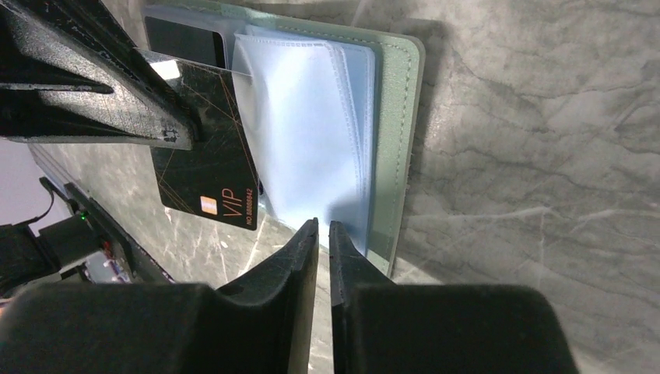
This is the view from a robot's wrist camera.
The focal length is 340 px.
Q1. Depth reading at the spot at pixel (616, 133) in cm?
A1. About 8.1cm

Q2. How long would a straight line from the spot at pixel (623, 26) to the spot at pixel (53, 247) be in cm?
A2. About 59.1cm

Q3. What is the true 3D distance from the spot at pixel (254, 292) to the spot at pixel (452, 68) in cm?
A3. About 8.1cm

